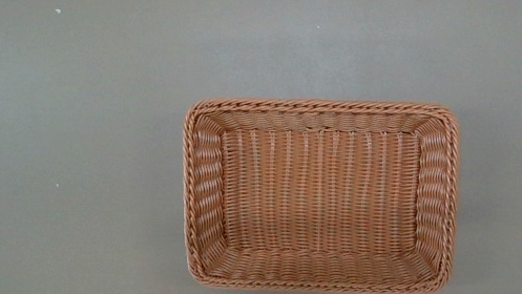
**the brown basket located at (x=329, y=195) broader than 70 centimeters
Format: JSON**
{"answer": false}

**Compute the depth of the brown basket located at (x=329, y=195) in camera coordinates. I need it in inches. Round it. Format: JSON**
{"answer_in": 23}

